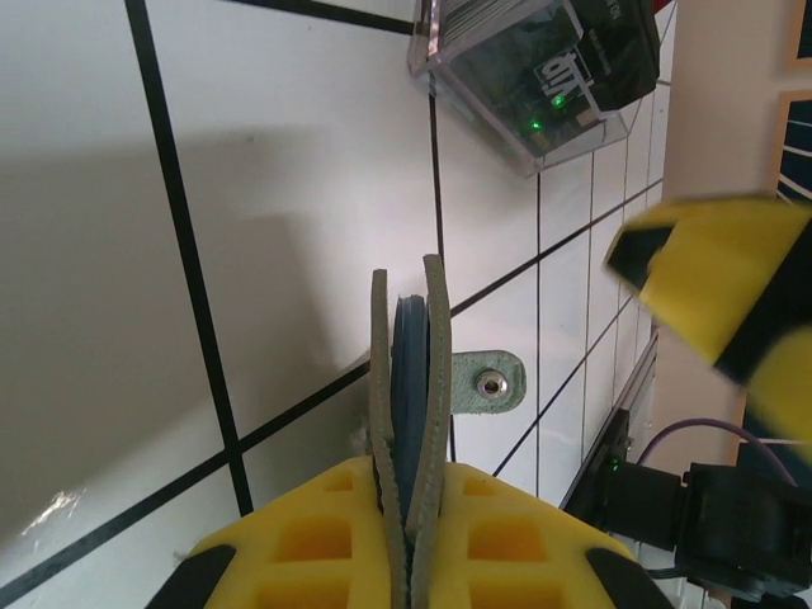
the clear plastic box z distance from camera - 7.1 inches
